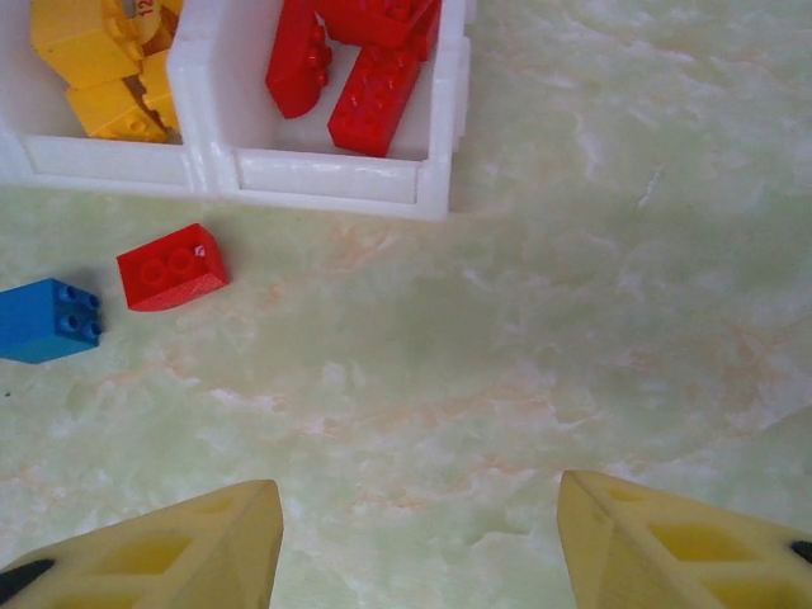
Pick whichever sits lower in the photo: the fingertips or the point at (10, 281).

The fingertips are lower in the photo.

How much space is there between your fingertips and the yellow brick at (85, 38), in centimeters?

The gap is 28.7 cm.

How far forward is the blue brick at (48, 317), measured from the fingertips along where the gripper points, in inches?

6.0 in ahead.

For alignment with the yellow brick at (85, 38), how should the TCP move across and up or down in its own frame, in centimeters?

You'd move 16.8 cm left and 9.1 cm up.

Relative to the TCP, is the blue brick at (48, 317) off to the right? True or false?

false

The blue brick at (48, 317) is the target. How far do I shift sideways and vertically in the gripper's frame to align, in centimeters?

Move the gripper 18.4 cm left and 3.7 cm down.

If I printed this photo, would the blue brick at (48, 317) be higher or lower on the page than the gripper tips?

In the photo, the blue brick at (48, 317) appears higher than the gripper tips.

